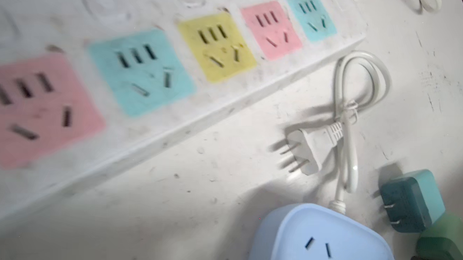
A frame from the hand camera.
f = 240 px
Input: If this photo were rotated 90 degrees clockwise, would the white power strip end up above or below the light blue square socket block at x=140, y=67? Return JSON.
Output: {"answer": "above"}
Input: Turn the image a quarter turn anticlockwise: which of the light blue square socket block at x=140, y=67 or the teal plug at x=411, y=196 is then nearer the right-hand edge? Return JSON.
Output: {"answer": "the teal plug"}
Input: Would it be accurate to say the teal plug is farther from the camera than the white power strip? Return JSON.
Output: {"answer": "yes"}
Input: To slip past the light blue square socket block at x=140, y=67 without contact, should the gripper travel along the left or right part of the frame? Return JSON.
Output: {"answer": "right"}
Input: Adding atmospheric haze in post, where far objects fade toward gray, which of the teal plug or the light blue square socket block at x=140, y=67 would keep more of its original color? Return JSON.
Output: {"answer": "the light blue square socket block"}
Input: If this photo were flipped vertically, top to bottom, would the teal plug be on the left or right side of the white power strip? Return JSON.
Output: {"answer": "right"}
